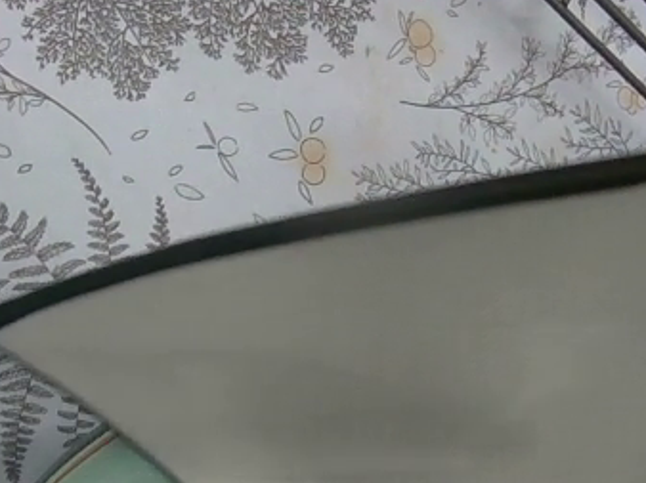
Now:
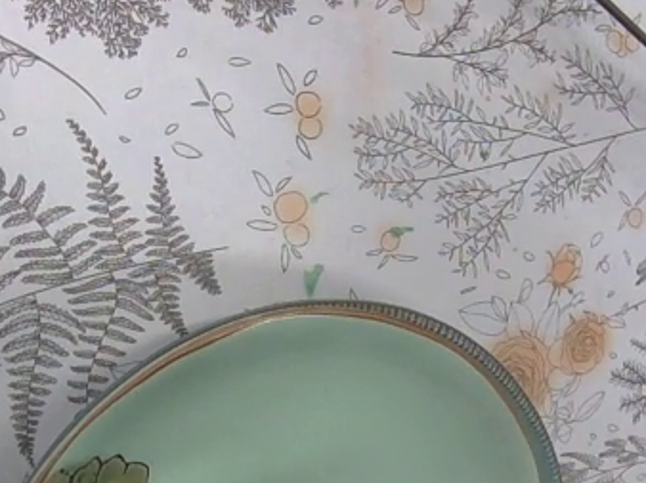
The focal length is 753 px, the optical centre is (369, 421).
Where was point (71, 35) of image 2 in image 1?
[81, 76]
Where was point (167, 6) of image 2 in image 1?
[178, 51]
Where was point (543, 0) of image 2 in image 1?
[556, 56]
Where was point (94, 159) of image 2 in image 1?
[97, 197]
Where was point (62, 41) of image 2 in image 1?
[71, 82]
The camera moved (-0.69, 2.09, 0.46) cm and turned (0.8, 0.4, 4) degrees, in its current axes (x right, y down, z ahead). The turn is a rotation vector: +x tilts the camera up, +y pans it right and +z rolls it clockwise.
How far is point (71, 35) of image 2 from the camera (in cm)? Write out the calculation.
Match in image 1: (81, 76)
Lens distortion: small
Without the rotation = (81, 76) rotated by (-0.8, -0.4, -4) degrees = (54, 109)
Parallax in y = 109 − 35 = 74 px
Pixels from centre = 109 − 421 = -312 px
Depth = (focal length × move down − pixels from centre × move ahead) / parallax = (753 × 2.09 − (-312) × 0.46) / 74 = (1573.77 − (-143.52)) / 74 = 1717.29 / 74 = 23.2 cm
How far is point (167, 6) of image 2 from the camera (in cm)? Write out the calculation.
Match in image 1: (178, 51)
Lens distortion: small
Without the rotation = (178, 51) rotated by (-0.8, -0.4, -4) degrees = (149, 78)
Parallax in y = 78 − 6 = 72 px
Pixels from centre = 78 − 421 = -343 px
Depth = (focal length × move down − pixels from centre × move ahead) / parallax = (753 × 2.09 − (-343) × 0.46) / 72 = (1573.77 − (-157.78)) / 72 = 1731.55 / 72 = 24.0 cm
